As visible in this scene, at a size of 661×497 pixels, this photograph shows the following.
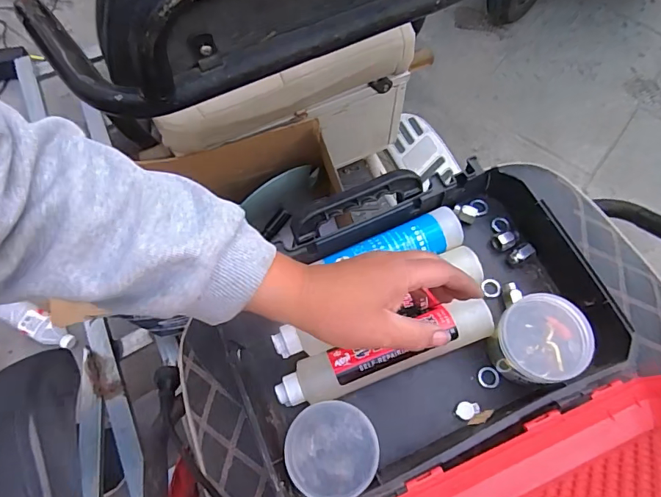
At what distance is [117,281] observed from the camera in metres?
0.264

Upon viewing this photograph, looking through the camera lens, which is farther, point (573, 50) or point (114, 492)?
point (573, 50)

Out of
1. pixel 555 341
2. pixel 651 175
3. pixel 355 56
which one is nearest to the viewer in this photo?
pixel 555 341

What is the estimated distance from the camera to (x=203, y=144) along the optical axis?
63.5 cm

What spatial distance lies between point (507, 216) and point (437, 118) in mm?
751

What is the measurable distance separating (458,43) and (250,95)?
965mm

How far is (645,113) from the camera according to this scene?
48.26 inches

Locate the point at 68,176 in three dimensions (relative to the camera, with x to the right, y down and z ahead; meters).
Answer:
(-0.149, -0.041, 0.252)

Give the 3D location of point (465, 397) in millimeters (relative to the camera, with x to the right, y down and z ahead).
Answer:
(139, 153, 454)

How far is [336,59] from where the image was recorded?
602mm

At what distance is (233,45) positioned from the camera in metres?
0.385

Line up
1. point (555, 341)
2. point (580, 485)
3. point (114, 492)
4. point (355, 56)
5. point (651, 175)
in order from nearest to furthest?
point (580, 485) < point (555, 341) < point (355, 56) < point (114, 492) < point (651, 175)

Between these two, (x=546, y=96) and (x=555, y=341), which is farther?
(x=546, y=96)

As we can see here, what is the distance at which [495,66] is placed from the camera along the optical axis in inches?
50.93

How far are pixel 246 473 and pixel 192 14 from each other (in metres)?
0.421

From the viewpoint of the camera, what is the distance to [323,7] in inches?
15.26

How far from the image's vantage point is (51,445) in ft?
0.941

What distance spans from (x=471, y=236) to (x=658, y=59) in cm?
126.1

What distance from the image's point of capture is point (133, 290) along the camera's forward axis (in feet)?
0.952

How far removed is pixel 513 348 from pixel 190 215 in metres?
0.331

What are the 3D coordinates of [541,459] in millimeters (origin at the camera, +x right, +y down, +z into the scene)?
(181, 180, 378)

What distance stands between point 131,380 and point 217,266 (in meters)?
0.814

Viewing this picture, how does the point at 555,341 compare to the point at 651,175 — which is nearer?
the point at 555,341
